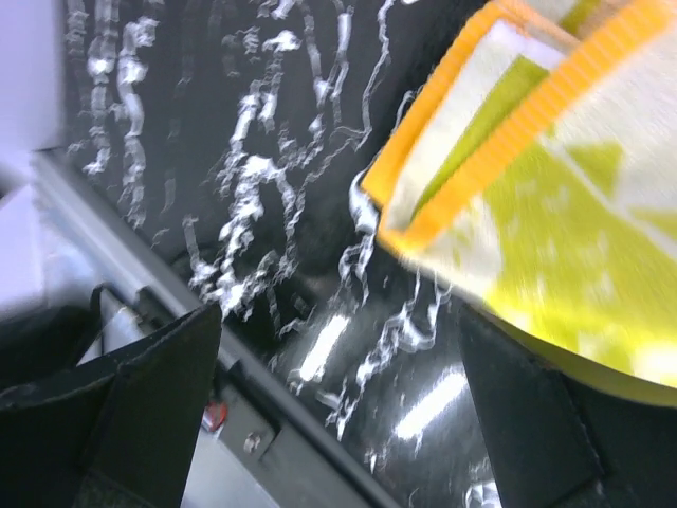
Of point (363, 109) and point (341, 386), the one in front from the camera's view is point (363, 109).
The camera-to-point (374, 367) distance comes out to 28.0 cm.
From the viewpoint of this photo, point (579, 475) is 7.4 cm away.
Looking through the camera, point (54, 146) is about 43.0 cm away.
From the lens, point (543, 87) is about 15.4 cm away.
